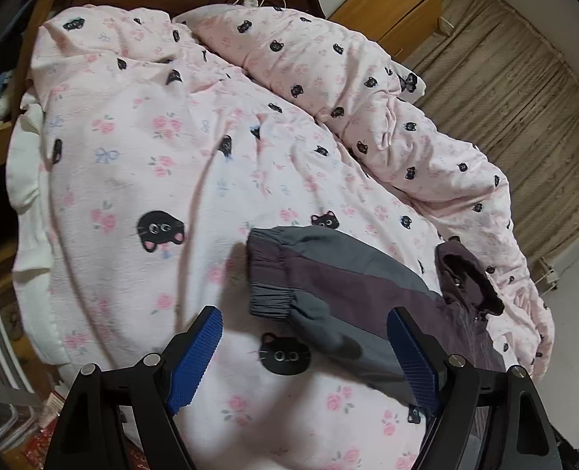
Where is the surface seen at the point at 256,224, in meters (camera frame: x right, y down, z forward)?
(-0.026, -0.009, 0.191)

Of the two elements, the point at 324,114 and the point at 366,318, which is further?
the point at 324,114

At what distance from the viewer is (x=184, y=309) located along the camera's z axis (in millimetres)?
120

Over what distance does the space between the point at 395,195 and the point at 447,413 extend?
0.550 metres

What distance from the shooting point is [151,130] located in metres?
0.155

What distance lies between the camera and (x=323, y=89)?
1.538 ft

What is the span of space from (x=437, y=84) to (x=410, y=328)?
89.74 inches

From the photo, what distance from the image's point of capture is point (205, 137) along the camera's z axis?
0.215m

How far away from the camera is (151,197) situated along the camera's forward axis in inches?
5.41

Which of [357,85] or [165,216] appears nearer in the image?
[165,216]

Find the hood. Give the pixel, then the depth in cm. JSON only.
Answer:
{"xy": [469, 282], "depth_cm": 38.4}

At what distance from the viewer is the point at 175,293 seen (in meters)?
0.124

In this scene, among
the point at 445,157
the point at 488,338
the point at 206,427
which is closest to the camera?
the point at 206,427

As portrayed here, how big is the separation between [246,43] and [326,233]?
0.509m

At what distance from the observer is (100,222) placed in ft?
0.386

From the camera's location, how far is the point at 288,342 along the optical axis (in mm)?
137

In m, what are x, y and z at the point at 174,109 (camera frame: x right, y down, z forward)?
(-0.100, -0.109, 0.176)

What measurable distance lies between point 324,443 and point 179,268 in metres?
0.138
